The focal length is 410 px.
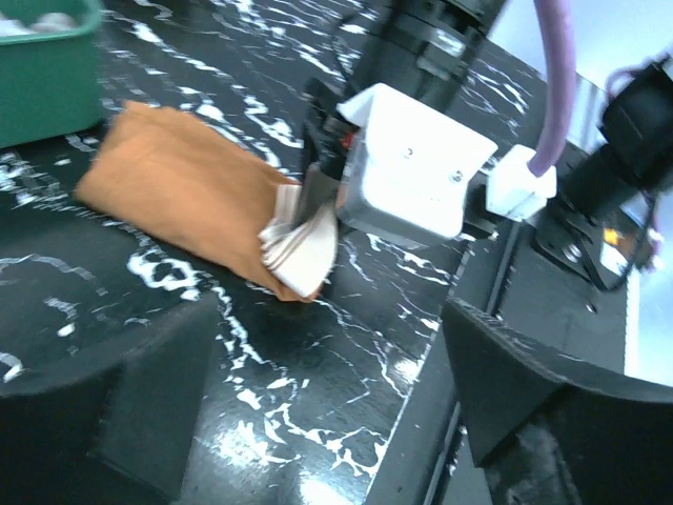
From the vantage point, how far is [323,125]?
0.222 m

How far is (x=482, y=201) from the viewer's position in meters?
0.150

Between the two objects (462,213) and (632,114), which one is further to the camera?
(632,114)

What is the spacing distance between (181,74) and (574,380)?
390 mm

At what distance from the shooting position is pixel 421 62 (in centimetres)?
19.5

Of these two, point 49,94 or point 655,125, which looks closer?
point 49,94

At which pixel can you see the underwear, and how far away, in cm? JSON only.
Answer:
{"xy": [179, 179], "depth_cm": 27.4}

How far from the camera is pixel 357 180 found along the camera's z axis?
0.461 ft

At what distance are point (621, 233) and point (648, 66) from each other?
17.9cm

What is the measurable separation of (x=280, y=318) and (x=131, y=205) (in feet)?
0.397

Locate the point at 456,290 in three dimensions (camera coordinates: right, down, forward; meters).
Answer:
(0.103, 0.030, 0.353)

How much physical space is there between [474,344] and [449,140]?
0.070 metres

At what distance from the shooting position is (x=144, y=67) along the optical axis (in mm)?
354

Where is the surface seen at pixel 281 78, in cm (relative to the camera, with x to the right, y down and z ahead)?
(-5.6, -17.6, 40.4)

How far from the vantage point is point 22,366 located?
0.707 feet

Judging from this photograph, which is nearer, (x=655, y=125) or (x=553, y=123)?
(x=553, y=123)

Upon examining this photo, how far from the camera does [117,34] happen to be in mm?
366

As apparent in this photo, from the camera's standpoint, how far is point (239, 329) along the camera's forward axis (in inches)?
10.32
